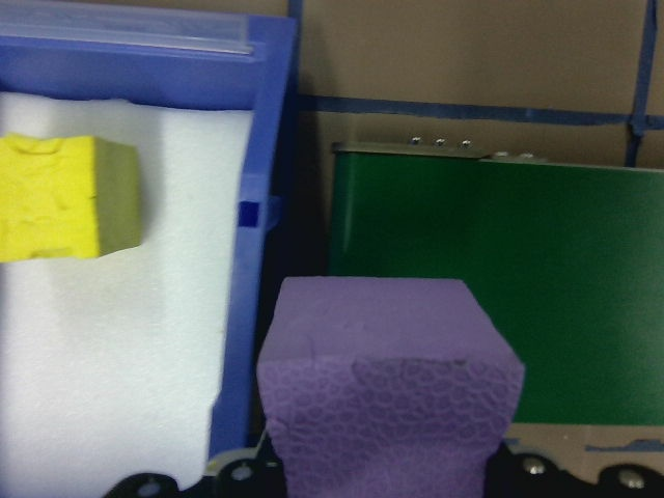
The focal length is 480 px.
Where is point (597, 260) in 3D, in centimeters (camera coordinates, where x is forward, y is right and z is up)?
(24.9, 13.5, -0.6)

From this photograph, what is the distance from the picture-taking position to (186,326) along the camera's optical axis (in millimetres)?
286

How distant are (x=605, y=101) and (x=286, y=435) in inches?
11.55

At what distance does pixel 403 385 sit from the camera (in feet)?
0.38

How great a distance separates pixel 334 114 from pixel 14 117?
0.597 ft

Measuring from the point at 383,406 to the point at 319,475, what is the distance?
0.084ft

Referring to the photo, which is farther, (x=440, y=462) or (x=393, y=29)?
(x=393, y=29)

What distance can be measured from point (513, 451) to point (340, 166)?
0.532 ft

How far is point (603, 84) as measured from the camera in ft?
0.99

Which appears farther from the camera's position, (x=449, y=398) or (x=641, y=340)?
(x=641, y=340)

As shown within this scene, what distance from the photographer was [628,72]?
301mm

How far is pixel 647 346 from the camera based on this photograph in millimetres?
255

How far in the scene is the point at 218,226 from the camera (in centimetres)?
28.2

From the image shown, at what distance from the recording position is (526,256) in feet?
0.81

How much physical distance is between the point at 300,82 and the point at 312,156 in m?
0.04

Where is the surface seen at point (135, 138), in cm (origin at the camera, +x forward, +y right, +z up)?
(27.5, -11.5, 6.4)

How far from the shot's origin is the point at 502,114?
0.986ft

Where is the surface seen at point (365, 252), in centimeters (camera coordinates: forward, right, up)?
(24.3, 1.5, -0.2)

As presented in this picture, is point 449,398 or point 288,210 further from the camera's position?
point 288,210

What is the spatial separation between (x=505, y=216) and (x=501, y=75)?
108mm

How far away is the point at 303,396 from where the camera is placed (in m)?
0.12
